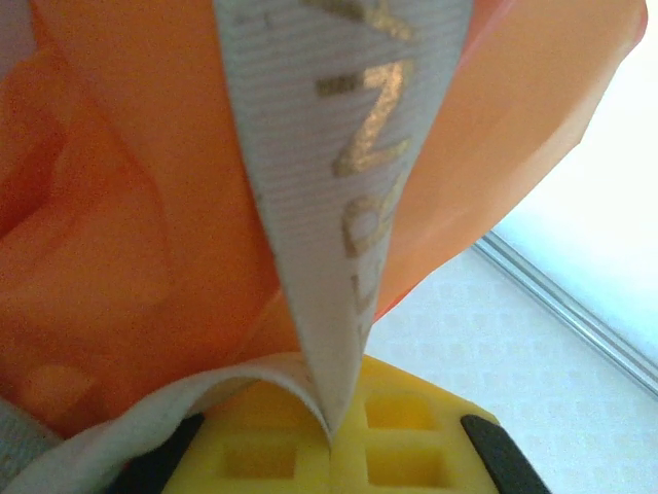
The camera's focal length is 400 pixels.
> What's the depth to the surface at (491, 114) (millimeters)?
Maybe 69 millimeters.
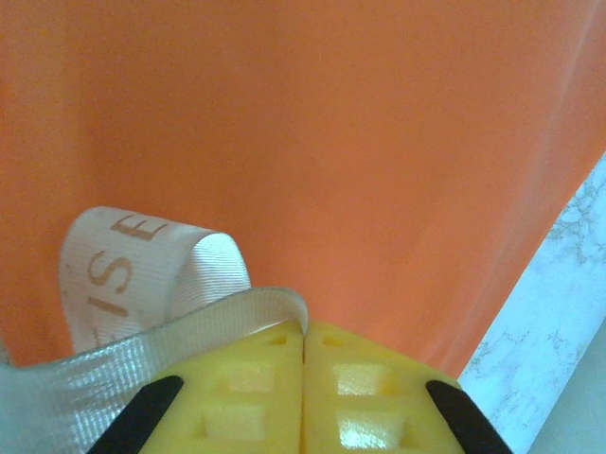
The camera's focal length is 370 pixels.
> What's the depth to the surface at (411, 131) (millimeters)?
Maybe 157 millimeters.
